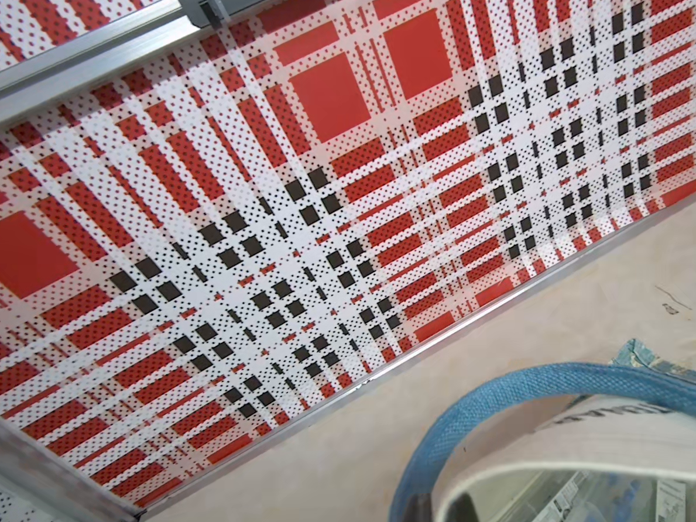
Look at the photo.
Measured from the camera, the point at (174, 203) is 515 mm away.
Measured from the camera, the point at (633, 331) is 416 mm away.
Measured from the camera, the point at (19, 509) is 550 mm away.
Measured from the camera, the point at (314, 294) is 587 mm away.
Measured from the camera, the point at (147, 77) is 462 mm away.
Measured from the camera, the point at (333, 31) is 464 mm away.
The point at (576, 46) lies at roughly 497 mm from the camera.
